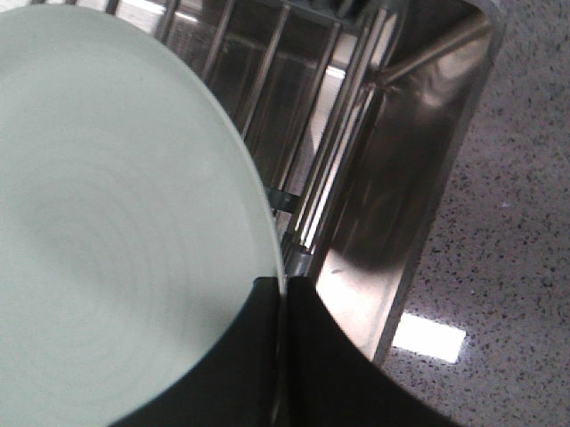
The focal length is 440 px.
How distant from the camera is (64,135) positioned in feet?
0.539

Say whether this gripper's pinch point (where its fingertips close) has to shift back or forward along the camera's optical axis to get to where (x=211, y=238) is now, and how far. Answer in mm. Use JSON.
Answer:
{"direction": "forward", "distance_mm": 25}

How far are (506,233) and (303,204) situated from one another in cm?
10.8

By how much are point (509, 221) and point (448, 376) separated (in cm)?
8.8

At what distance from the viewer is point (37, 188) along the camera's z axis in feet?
0.556

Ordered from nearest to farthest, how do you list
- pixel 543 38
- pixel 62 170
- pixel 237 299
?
pixel 237 299
pixel 62 170
pixel 543 38

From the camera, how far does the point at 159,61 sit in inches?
5.53

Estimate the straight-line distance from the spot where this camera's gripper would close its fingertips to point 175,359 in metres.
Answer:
0.052

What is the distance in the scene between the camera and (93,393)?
0.157m

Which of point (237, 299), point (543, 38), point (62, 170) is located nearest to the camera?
point (237, 299)

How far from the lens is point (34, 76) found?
0.163m

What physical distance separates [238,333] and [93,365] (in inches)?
3.93

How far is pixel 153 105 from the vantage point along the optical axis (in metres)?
0.149

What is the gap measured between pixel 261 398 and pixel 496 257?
20.3cm

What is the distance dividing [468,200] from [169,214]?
0.156m

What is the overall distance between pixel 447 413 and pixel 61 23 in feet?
0.823

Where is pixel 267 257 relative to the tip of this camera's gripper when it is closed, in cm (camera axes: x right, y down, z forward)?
(-0.5, -1.3, 1.1)

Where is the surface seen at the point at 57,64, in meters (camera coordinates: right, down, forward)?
(-0.081, -0.048, 0.159)

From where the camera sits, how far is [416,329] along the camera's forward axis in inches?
9.16

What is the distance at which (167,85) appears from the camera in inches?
5.76

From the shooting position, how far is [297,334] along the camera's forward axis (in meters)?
0.088

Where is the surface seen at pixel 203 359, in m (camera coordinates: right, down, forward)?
(-0.014, 0.028, 0.077)

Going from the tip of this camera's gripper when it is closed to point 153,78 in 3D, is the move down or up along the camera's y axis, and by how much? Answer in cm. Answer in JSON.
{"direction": "up", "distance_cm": 7.0}

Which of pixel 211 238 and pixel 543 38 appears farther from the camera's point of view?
pixel 543 38

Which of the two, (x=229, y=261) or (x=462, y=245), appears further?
(x=462, y=245)

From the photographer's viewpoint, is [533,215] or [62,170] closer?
[62,170]

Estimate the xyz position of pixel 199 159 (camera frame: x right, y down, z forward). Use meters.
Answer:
(-0.028, -0.013, 0.146)
